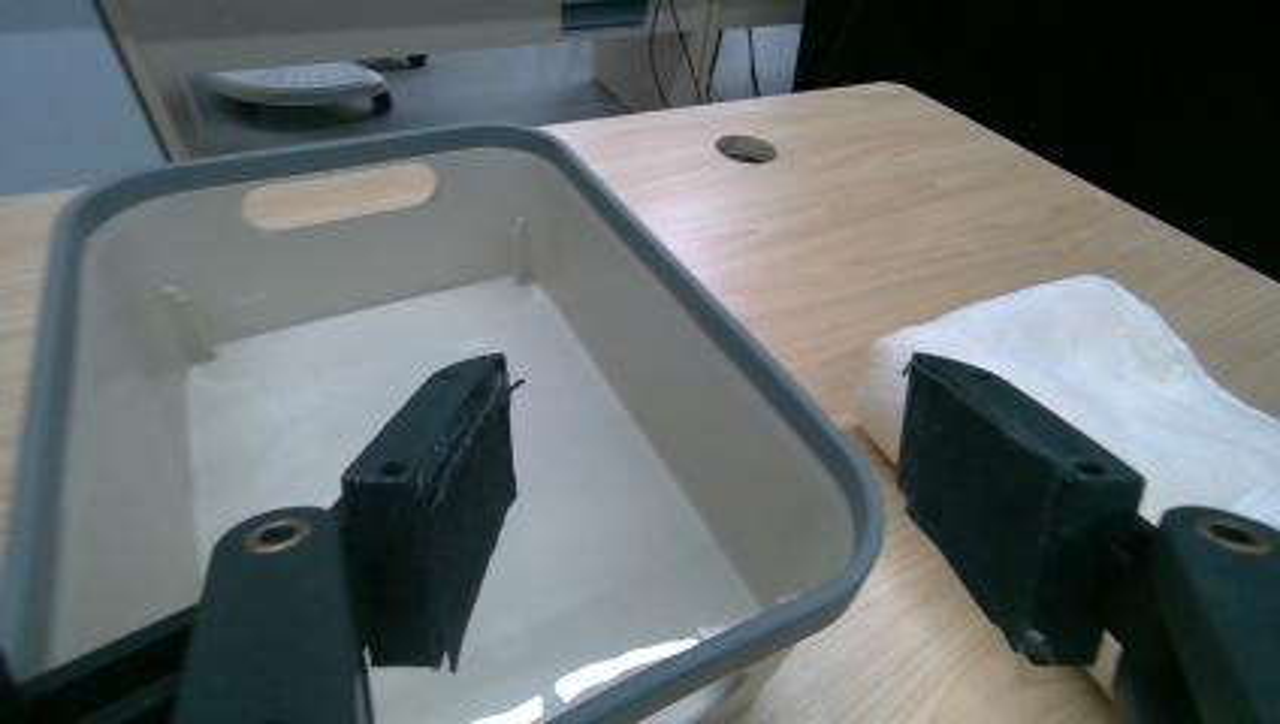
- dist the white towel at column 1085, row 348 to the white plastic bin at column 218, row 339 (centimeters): 40
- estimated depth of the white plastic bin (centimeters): 31
